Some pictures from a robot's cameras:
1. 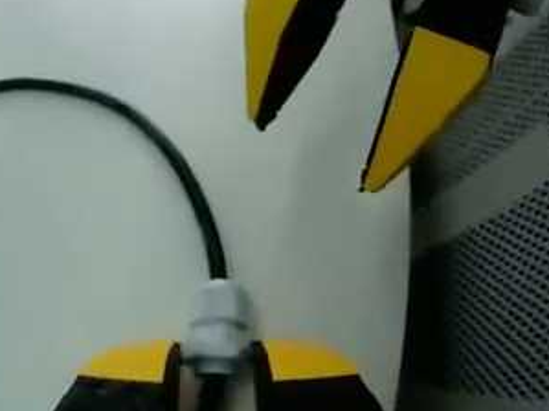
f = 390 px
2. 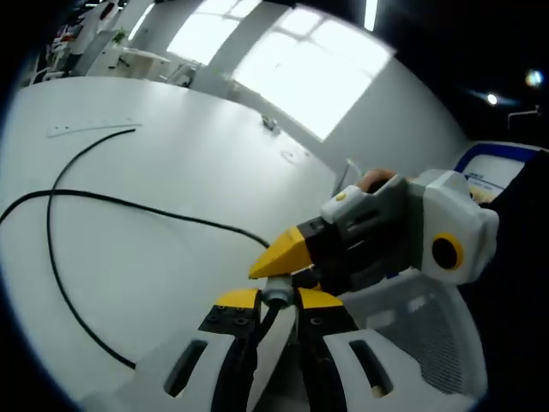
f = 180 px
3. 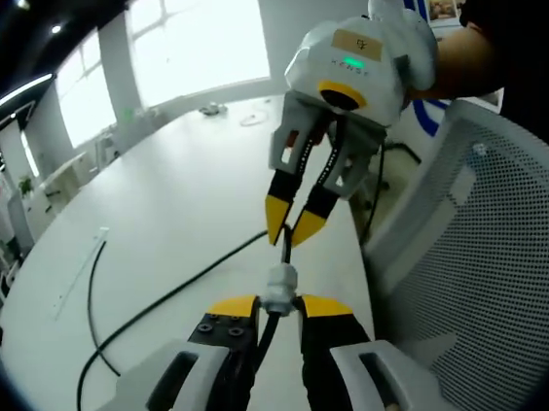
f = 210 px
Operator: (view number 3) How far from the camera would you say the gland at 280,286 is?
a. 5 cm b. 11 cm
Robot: b
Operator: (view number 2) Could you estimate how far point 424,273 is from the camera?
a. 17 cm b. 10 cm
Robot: b
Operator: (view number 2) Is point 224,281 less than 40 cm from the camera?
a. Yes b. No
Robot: a
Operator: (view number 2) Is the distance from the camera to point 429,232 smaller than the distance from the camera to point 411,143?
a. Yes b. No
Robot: a
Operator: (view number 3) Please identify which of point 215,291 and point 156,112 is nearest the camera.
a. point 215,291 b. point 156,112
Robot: a
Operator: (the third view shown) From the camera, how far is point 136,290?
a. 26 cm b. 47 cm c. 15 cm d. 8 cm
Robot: a
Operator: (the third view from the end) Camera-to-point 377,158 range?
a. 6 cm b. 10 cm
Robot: b
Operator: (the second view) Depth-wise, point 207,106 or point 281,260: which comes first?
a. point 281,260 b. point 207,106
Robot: a
